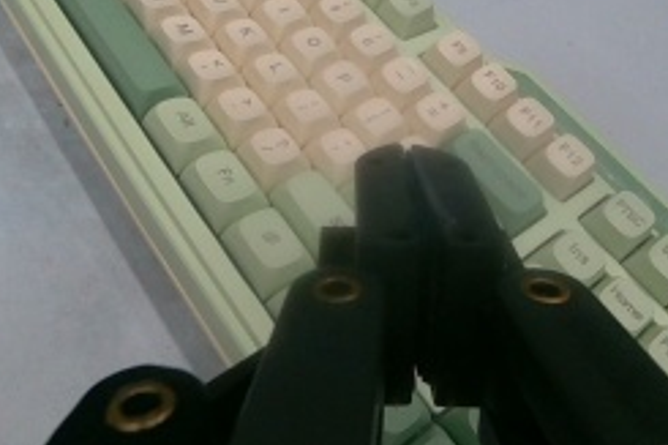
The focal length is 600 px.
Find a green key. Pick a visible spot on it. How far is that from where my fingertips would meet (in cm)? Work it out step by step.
Where the fingertips would meet: at (405, 214), depth ≈ 11.2 cm
Green key: at (511, 189), depth ≈ 18.8 cm
Ahead = object depth - fingertip depth = 18.8 - 11.2 = 7.6 cm
Right of the fingertips ≈ 3.9 cm
Down from the fingertips ≈ -0.3 cm
Straight-line distance = sqrt(ahead^2 + right^2 + down^2) = sqrt(7.6^2 + 3.9^2 + (-0.3)^2) = 8.5 cm
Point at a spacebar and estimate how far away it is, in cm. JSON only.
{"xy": [145, 80], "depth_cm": 18.4}
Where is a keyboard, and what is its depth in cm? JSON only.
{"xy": [249, 53], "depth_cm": 20.3}
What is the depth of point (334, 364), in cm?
6.2
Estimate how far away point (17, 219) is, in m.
0.176
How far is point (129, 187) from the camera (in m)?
0.175
